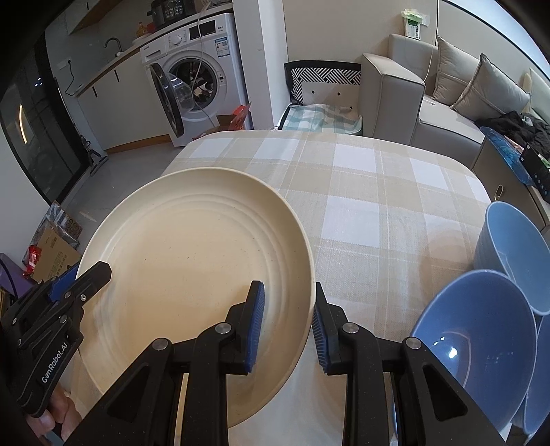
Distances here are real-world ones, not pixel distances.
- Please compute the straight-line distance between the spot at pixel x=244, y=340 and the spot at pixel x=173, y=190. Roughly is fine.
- approximately 15 centimeters
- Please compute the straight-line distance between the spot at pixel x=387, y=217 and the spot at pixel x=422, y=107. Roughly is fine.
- approximately 93 centimeters
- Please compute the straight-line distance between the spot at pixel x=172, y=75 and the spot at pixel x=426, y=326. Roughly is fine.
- approximately 120 centimeters
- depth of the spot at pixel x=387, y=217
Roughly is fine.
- approximately 27 centimeters
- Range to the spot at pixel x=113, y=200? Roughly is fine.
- approximately 109 centimeters
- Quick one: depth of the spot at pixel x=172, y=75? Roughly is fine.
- approximately 68 centimeters
